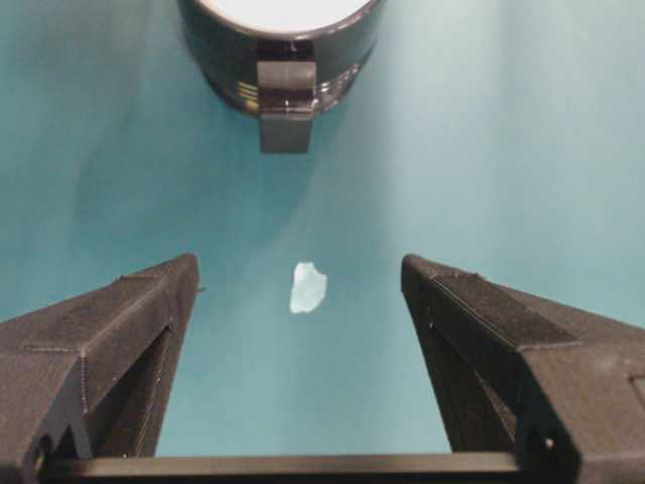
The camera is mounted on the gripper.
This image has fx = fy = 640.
How far away does point (267, 163) sit from the point where this was shot?
Roughly 23.7 cm

Along the viewing direction, how far away is point (532, 196)?
Roughly 24.0 cm

I want to know how far point (308, 450) is from the camera.
Roughly 21.5 cm

What distance is point (557, 334) from the camera at?
Roughly 10.1 cm

Depth to point (227, 260), please.
Roughly 22.8 cm

